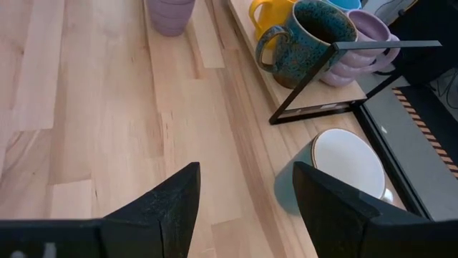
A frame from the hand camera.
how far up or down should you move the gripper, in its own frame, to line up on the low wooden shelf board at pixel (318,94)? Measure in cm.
Go 2.9 cm down.
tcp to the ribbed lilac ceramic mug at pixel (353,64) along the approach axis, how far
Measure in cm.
Something like 29.5 cm.
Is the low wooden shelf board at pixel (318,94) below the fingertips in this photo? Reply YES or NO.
NO.
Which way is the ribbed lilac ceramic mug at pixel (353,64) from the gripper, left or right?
Right.
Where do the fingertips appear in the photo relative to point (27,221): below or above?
The fingertips appear above point (27,221) in the photo.
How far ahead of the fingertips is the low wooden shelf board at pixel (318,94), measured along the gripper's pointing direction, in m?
Around 0.313 m forward.
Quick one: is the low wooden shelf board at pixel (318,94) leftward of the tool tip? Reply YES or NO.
NO
